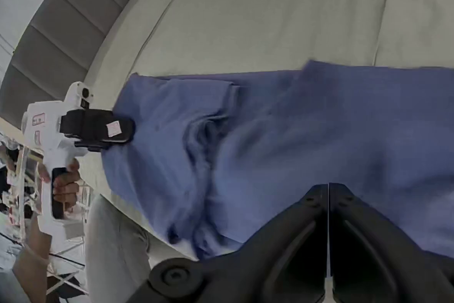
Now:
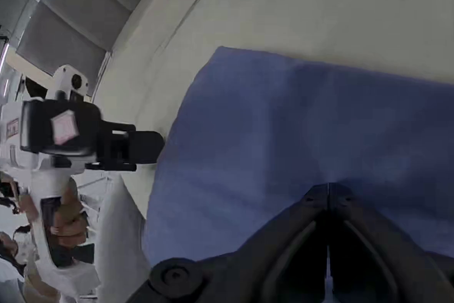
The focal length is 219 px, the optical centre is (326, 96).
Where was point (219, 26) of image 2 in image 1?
[158, 64]
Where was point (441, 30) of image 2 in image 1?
[273, 31]
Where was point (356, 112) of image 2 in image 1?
[222, 85]
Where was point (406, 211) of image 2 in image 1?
[248, 128]
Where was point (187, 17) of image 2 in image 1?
[136, 63]
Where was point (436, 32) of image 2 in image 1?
[270, 34]
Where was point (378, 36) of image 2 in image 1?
[239, 46]
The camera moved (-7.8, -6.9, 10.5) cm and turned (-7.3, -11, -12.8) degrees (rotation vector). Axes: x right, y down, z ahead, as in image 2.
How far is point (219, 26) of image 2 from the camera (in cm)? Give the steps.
Same point in image 1: (158, 64)
Lens distortion: too large to triangulate
Estimated depth ≈ 23.6 cm
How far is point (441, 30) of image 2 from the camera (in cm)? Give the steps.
Same point in image 1: (273, 31)
Lens distortion: too large to triangulate
Estimated depth ≈ 14.2 cm
